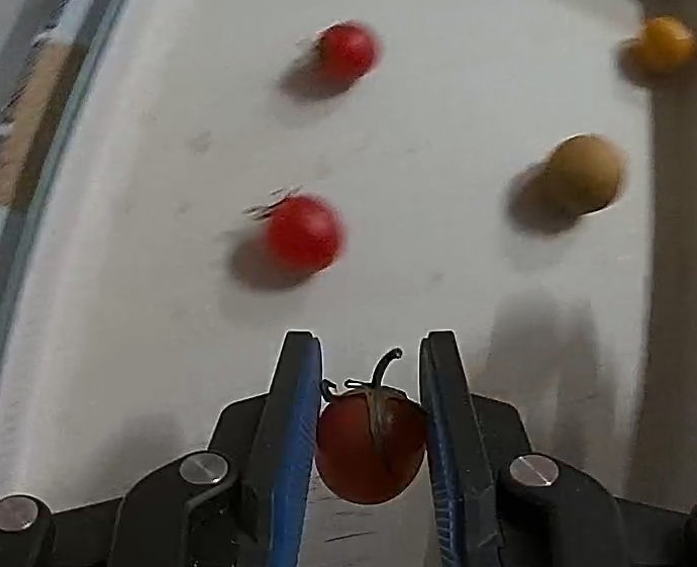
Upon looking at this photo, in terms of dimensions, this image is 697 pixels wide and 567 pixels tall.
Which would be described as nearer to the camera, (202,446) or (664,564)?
(664,564)

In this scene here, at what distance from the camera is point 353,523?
6.80 inches

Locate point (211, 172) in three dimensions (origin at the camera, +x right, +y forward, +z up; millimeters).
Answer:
(-42, 187, 33)

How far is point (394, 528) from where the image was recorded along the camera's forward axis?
174 millimetres

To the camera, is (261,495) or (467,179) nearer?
(261,495)

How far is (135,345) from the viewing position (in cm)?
17.6

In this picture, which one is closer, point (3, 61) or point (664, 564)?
point (664, 564)

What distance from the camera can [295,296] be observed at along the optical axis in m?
0.18

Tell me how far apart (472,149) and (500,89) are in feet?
0.09

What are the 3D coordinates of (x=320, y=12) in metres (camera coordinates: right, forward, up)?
(-0.010, 0.202, 0.093)

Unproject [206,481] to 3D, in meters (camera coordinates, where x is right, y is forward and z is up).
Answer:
(-0.019, 0.081, -0.027)

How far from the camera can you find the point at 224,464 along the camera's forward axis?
0.09 m

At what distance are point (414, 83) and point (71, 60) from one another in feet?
0.40

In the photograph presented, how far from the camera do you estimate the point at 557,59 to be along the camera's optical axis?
0.21 metres

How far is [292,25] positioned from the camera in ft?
0.66

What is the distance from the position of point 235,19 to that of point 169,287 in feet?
0.31

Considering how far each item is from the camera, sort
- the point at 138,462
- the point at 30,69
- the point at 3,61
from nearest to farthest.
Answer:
the point at 138,462
the point at 30,69
the point at 3,61

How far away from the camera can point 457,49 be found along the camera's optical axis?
0.675 ft

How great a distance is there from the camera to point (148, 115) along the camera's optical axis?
18.9cm

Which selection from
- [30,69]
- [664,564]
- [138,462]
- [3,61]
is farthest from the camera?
[3,61]

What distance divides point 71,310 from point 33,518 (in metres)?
0.11

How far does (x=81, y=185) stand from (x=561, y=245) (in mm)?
151

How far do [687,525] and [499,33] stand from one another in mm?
186
